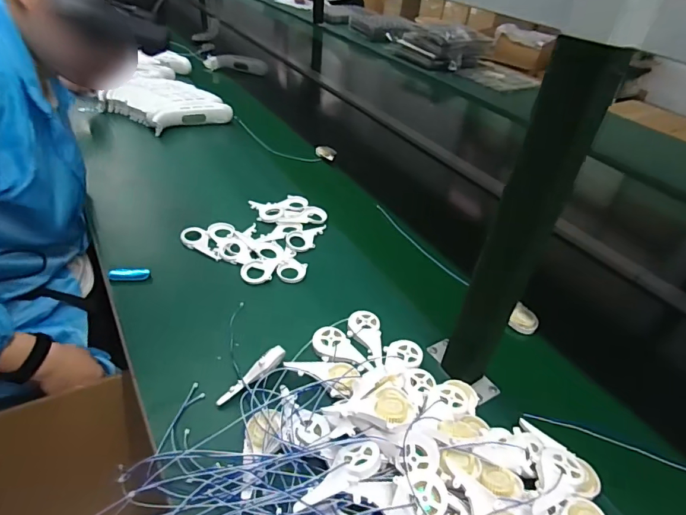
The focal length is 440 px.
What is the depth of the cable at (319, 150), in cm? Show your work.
Edges: (233, 118), (336, 153)
True size ≈ 27.2 cm
Size in the image = √((336 - 233)² + (153 - 118)²) = 109 px
Distance = focal length · true size / size in the image = 440 · 27.2 / 109 = 109.8 cm
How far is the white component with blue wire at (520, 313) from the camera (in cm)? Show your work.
Edges: (378, 204), (533, 333)
True size ≈ 35.4 cm
Size in the image = √((533 - 378)² + (333 - 204)²) = 202 px
Distance = focal length · true size / size in the image = 440 · 35.4 / 202 = 77.1 cm
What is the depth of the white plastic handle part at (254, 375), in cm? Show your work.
Edges: (219, 406), (282, 347)
True size ≈ 10.1 cm
Size in the image = √((282 - 219)² + (406 - 347)²) = 86 px
Distance = focal length · true size / size in the image = 440 · 10.1 / 86 = 51.7 cm
